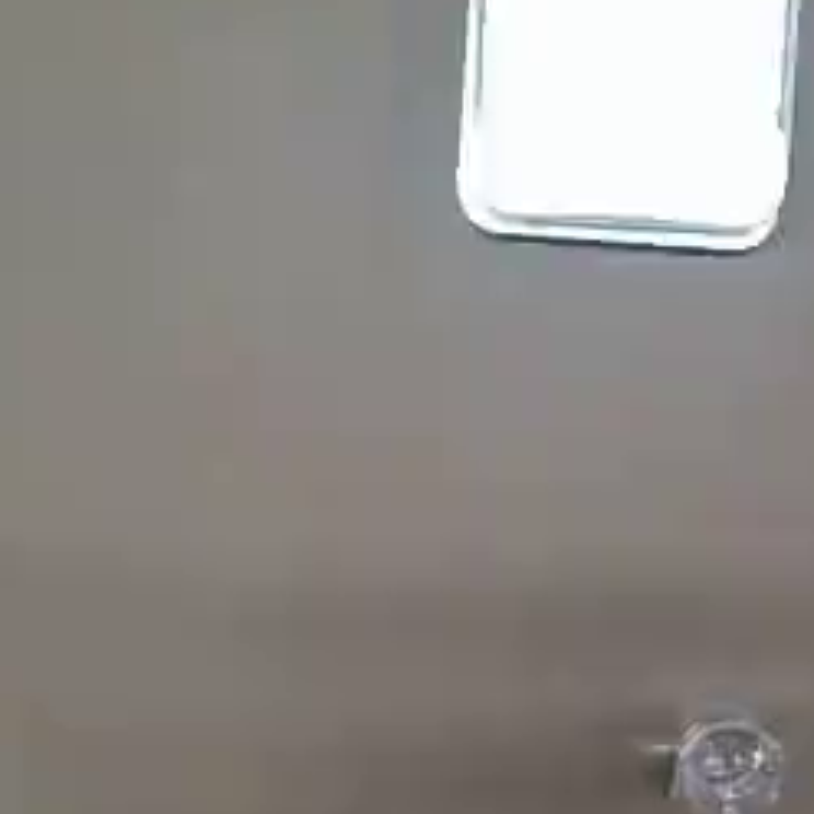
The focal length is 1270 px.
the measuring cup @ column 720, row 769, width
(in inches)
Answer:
Probably around 2.3 in.
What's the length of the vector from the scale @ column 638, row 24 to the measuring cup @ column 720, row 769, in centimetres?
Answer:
roughly 36.2 cm
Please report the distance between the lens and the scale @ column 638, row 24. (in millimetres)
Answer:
Around 559 mm.
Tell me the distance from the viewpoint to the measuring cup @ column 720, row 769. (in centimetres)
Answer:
About 65.5 cm.
